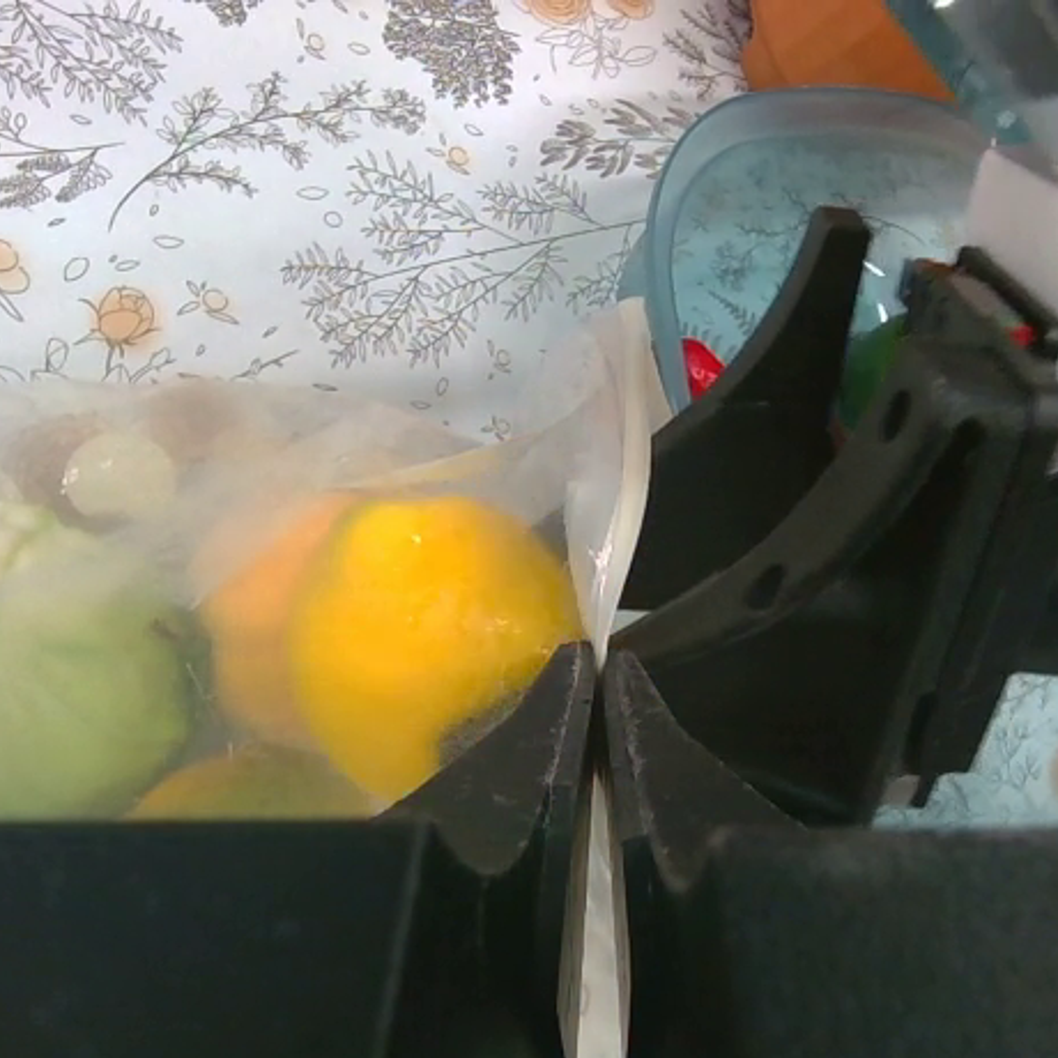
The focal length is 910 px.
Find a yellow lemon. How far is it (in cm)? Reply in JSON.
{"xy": [435, 608], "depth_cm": 17.1}
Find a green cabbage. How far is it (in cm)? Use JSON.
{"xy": [37, 677], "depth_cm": 21.2}
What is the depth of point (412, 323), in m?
0.351
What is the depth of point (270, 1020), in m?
0.030
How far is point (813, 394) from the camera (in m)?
0.201
